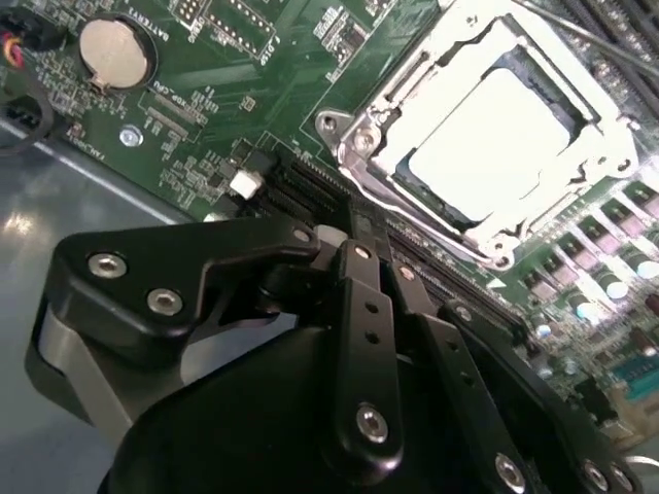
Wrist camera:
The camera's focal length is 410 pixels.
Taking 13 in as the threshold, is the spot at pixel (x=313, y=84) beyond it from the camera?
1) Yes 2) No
2
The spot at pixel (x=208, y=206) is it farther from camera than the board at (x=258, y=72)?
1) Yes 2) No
1
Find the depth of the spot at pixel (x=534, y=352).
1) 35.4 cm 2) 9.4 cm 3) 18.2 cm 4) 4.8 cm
3
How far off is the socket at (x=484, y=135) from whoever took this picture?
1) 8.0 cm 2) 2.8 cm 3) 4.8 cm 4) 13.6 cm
4
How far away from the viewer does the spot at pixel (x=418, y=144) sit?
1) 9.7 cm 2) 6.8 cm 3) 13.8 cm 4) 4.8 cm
3
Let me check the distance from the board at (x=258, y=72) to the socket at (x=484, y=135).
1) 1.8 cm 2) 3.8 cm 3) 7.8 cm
3
